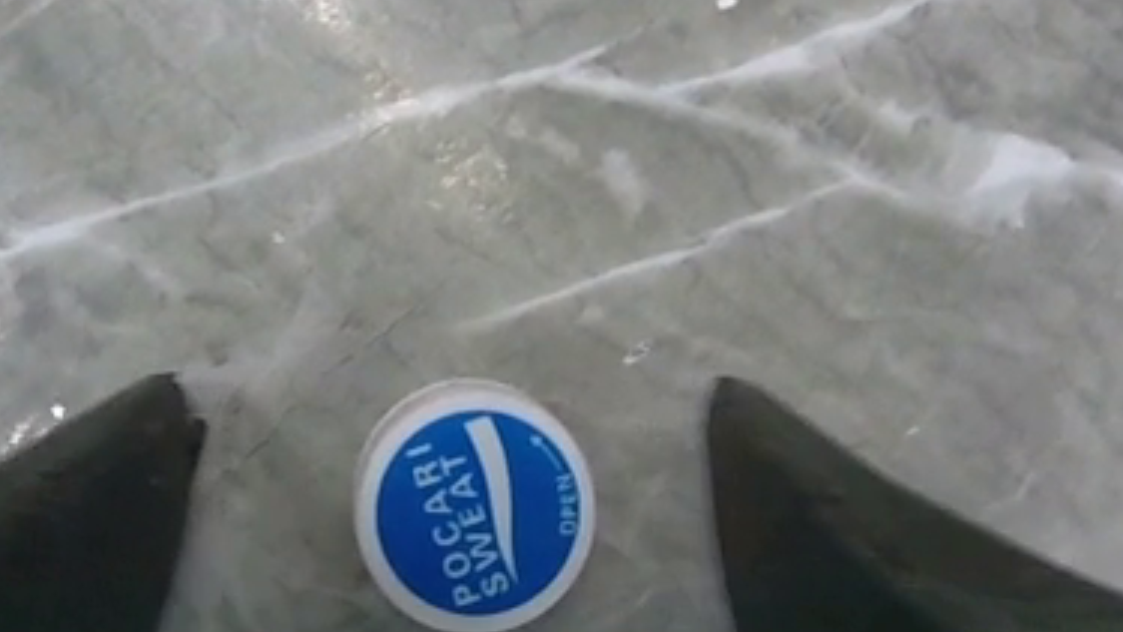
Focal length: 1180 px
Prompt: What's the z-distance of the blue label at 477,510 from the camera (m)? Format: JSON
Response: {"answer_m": 0.141}

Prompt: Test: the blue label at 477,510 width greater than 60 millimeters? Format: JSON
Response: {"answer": false}

